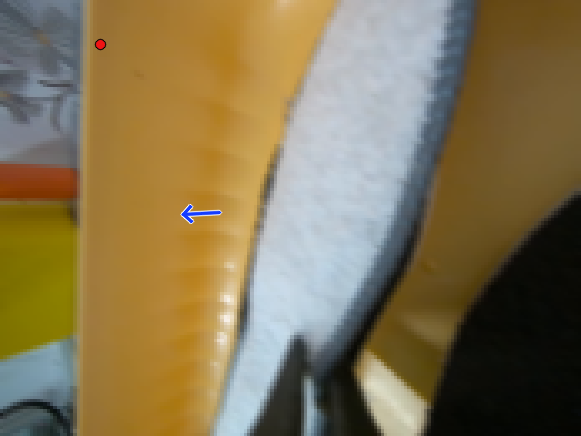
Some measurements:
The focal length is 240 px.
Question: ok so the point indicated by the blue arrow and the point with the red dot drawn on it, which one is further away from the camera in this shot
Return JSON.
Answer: {"estimate": "point indicated by the blue arrow"}

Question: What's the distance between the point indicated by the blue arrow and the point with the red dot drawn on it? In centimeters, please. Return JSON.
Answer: {"estimate_cm": 7.2}

